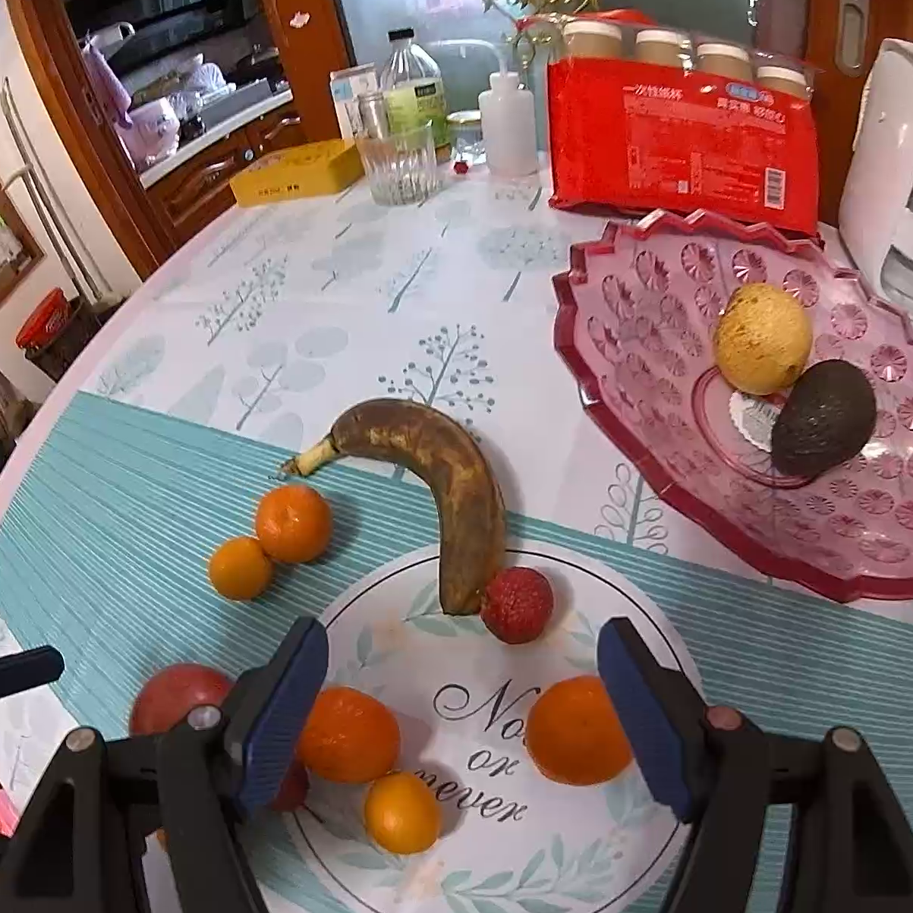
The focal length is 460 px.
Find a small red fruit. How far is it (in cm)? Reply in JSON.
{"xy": [517, 602], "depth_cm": 18.9}
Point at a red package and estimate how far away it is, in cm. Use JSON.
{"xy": [640, 136], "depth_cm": 29.4}
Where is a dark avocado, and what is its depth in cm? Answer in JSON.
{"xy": [825, 421], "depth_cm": 18.7}
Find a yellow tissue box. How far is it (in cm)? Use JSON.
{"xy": [315, 168], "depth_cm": 44.1}
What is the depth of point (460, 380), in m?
0.284
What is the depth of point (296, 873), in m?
0.158
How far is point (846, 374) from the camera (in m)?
0.187
